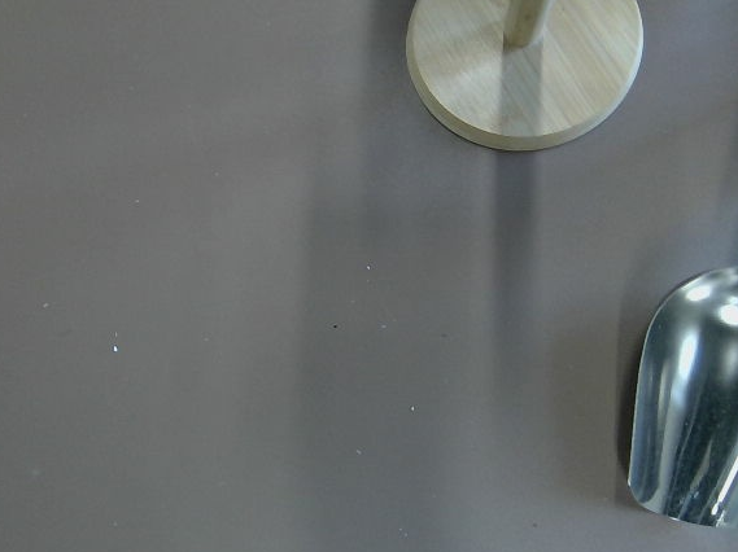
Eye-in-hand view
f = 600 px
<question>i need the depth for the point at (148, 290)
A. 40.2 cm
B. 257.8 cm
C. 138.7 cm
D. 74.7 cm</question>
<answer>A</answer>
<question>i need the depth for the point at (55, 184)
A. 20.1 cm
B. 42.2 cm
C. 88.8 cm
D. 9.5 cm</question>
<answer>B</answer>
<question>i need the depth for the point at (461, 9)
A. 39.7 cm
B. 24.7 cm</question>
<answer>A</answer>
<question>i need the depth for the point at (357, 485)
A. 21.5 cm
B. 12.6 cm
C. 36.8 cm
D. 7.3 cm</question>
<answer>C</answer>
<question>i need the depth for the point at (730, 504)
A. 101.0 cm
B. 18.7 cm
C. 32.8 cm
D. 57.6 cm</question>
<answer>C</answer>
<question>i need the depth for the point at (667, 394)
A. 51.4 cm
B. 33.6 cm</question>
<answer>B</answer>
